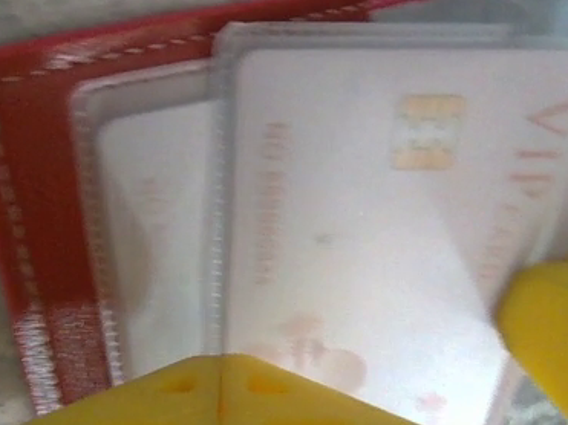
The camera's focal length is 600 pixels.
<question>I'd like the distance from the camera to the surface at (x=553, y=389). (Unit: centimetres) Number only.</question>
<answer>9.9</answer>
<question>how far is it the surface at (x=553, y=389) to the surface at (x=302, y=256)
(Unit: centimetres) Number only.</question>
<answer>4.5</answer>
<question>the depth at the surface at (x=302, y=256) (centimetres)? Number only.</question>
<answer>8.6</answer>
